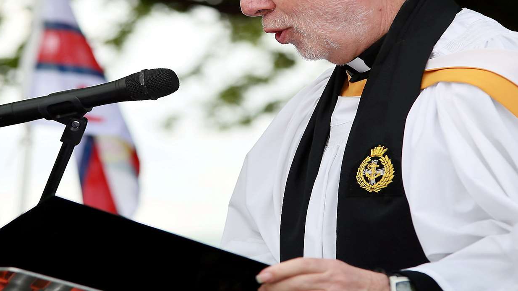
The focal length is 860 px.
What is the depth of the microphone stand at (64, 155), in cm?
208.8
